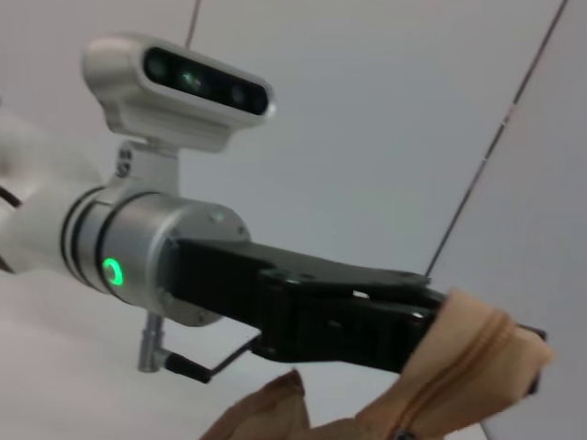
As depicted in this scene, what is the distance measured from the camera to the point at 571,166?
619mm

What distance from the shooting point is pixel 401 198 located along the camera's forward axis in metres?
0.76

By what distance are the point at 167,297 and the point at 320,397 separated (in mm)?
372

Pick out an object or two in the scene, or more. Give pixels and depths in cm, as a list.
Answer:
- zipper (452, 377): 15.6 cm

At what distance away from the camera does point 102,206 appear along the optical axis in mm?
276

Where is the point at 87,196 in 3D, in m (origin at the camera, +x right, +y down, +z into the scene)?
(-0.106, -0.012, 0.294)

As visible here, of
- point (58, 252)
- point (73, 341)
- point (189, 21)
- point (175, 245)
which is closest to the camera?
point (175, 245)

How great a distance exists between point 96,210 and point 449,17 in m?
0.52

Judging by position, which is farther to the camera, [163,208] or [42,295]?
[42,295]

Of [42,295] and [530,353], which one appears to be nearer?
[530,353]

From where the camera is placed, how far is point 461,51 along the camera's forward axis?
2.213 feet

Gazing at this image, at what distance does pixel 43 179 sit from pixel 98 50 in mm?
117

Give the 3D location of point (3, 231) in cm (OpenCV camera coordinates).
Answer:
(-17.3, 0.7, 34.2)

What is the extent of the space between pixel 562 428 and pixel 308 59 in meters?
0.47

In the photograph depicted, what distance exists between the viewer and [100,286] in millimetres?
275

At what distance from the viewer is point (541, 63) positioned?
0.69 meters

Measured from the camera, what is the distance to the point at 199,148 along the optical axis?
0.31 m

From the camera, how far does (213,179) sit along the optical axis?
732mm
